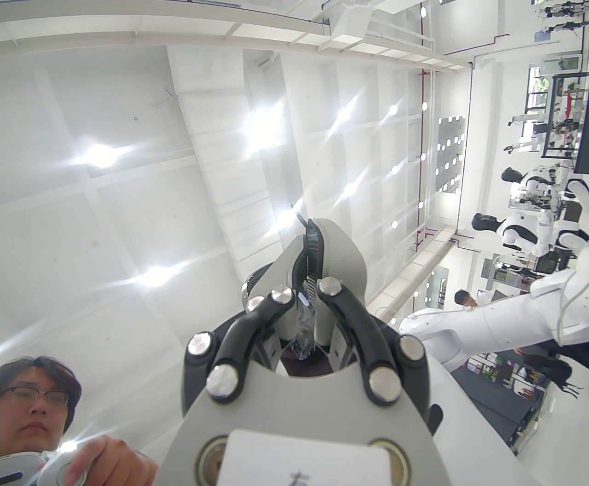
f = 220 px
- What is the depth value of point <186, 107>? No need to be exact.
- 381 cm
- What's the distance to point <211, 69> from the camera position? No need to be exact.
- 390 cm
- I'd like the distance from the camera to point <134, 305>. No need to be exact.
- 409 cm
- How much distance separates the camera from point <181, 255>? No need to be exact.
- 451 cm
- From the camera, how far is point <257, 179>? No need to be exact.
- 488 cm
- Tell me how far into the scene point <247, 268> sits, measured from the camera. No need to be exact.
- 512 cm
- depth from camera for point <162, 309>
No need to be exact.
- 442 cm
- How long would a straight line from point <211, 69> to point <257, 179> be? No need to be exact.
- 223 cm
